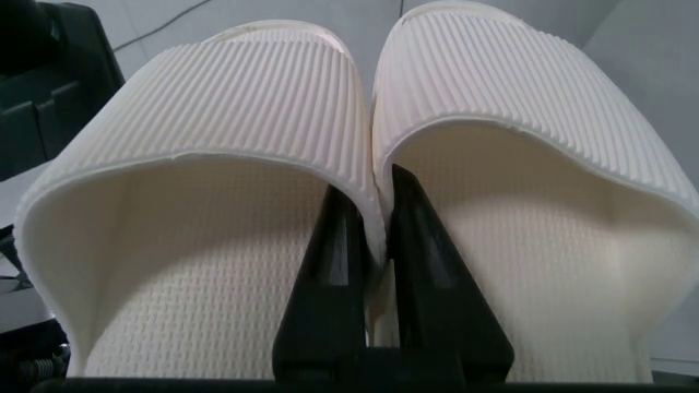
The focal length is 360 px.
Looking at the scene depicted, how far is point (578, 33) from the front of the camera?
42.3 centimetres
